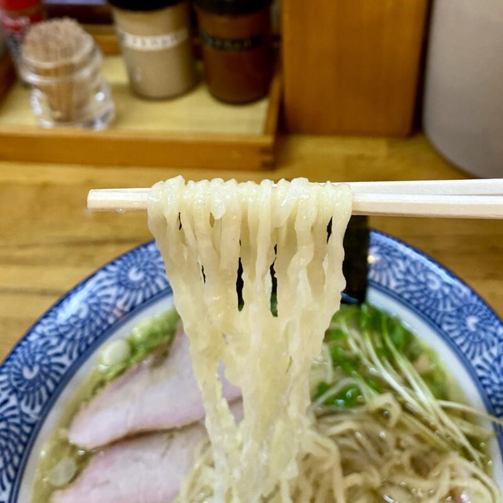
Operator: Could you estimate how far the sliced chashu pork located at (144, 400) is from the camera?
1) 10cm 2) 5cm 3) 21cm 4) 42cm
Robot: 4
